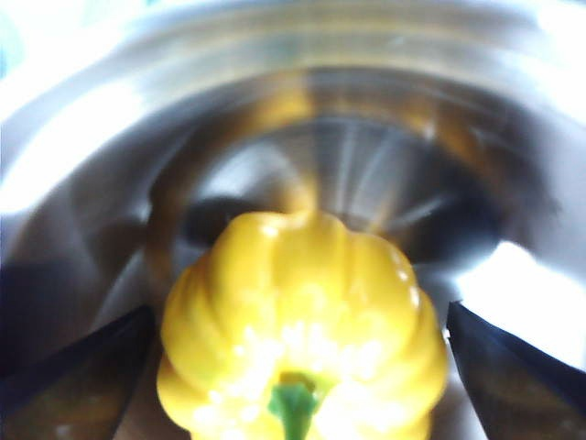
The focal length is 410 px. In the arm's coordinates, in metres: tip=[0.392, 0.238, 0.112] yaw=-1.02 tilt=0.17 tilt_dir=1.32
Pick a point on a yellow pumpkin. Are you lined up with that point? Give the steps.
Yellow pumpkin: pixel (302, 303)
Spot straight below the gripper: (303, 318)
Offset right in the picture ~ 0.003 m
Offset up in the picture ~ 0.020 m
Picture right, in the arm's axes = (cos(yaw), sin(yaw)) = (cos(-1.02), sin(-1.02)) = (0.523, -0.852)
Picture up, in the arm's axes = (-sin(yaw), cos(yaw)) = (0.852, 0.523)
Move = offset right * picture right + offset up * picture up = 0.003 * (0.523, -0.852) + 0.020 * (0.852, 0.523) = (0.019, 0.008) m
New position = tip + move = (0.392, 0.238) + (0.019, 0.008) = (0.411, 0.246) m
Length of the move = sqrt(0.019**2 + 0.008**2) = 0.021 m
Lined up (within 0.02 m)? 0.021 >= 0.02, so no
